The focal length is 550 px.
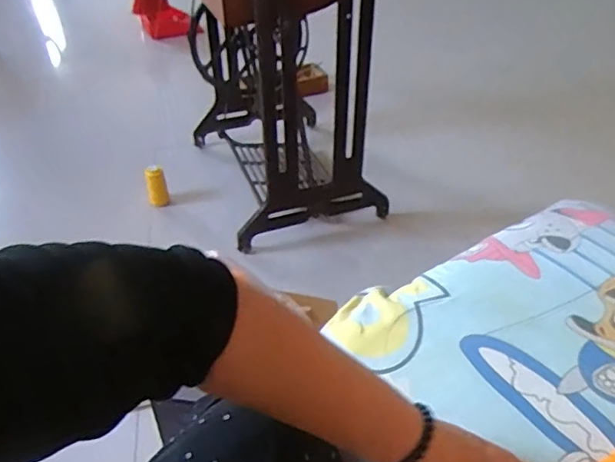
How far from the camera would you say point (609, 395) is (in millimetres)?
529

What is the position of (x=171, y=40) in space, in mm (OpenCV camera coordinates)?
(-583, -817, 2352)

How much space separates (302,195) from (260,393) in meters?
0.921

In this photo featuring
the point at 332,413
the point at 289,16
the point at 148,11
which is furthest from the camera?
the point at 148,11

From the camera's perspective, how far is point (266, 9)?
3.201ft

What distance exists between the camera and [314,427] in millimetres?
420

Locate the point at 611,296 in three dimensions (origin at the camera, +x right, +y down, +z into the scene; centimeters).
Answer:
(34.7, 7.4, 62.5)

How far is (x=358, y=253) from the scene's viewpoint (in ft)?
4.491

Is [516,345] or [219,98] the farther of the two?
[219,98]

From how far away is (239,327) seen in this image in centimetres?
37.3

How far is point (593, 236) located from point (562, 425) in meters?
0.295

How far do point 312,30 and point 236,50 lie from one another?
40.6 cm

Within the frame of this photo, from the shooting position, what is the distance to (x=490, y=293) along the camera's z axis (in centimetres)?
63.1

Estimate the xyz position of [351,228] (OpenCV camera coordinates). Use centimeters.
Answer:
(11.0, -0.6, 138.1)

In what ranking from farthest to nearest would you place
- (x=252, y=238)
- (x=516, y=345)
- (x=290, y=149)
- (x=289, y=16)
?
(x=252, y=238) > (x=290, y=149) > (x=289, y=16) > (x=516, y=345)

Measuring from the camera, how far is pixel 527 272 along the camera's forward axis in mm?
661

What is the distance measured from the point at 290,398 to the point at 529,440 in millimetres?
245

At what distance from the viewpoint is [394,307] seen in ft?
2.073

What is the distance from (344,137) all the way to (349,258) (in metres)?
0.312

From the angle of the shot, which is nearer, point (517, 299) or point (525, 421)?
point (525, 421)

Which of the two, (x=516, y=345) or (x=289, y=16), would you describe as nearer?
(x=516, y=345)

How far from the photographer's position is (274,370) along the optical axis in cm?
39.1

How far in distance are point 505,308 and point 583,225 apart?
204mm
